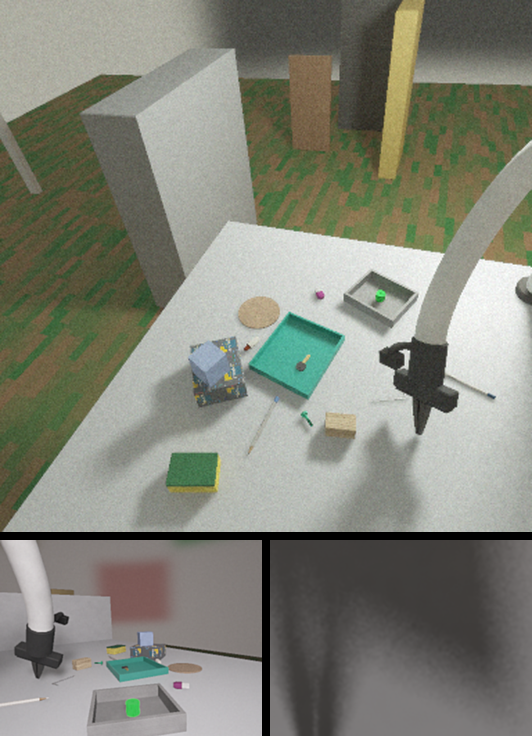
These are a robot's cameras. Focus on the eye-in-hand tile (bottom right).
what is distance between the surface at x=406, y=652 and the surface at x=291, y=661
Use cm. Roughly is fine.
approximately 4 cm
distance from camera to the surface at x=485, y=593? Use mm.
approximately 161 mm
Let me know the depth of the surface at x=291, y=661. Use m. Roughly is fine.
approximately 0.18 m
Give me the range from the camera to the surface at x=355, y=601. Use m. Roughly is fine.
approximately 0.17 m
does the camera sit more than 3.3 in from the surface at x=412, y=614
yes
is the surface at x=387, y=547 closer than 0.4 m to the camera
yes
